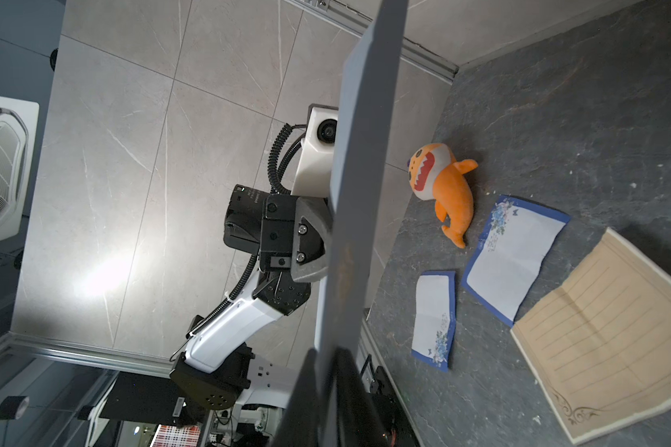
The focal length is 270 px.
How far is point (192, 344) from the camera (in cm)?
39.6
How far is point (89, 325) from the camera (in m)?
0.729
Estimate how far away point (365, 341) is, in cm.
77.7
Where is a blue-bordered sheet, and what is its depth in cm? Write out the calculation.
Pixel: (524, 226)
Edge pixels: (482, 303), (536, 204)
Size in pixels = sqrt((536 - 482)**2 + (303 - 204)**2) = 113 px
Physical size ~ 17.1 cm
Depth = focal length * physical size / size in pixels = 270 * 17.1 / 113 = 40.9 cm
